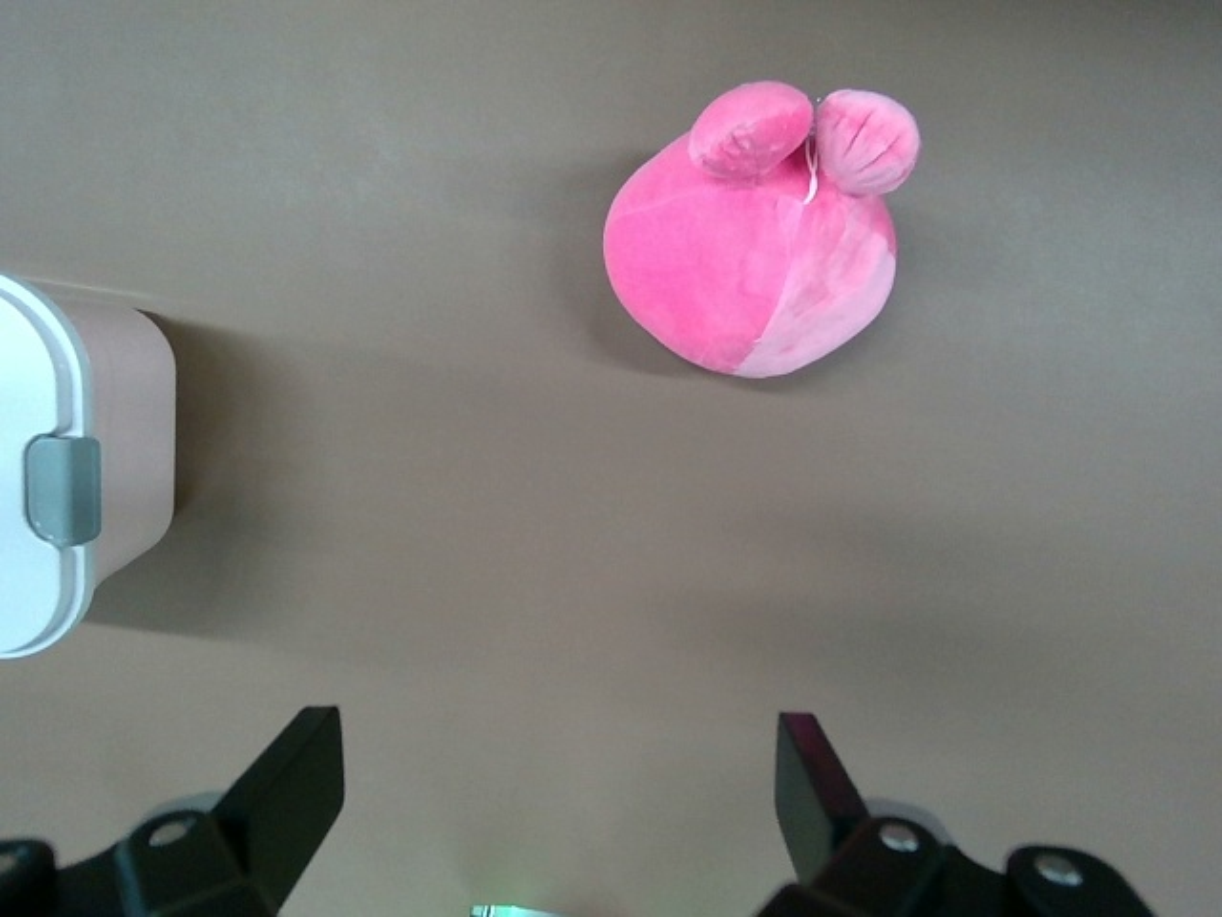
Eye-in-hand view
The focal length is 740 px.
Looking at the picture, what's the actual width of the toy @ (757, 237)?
approximately 17.3 cm
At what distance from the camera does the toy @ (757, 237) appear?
approximately 39.7 cm
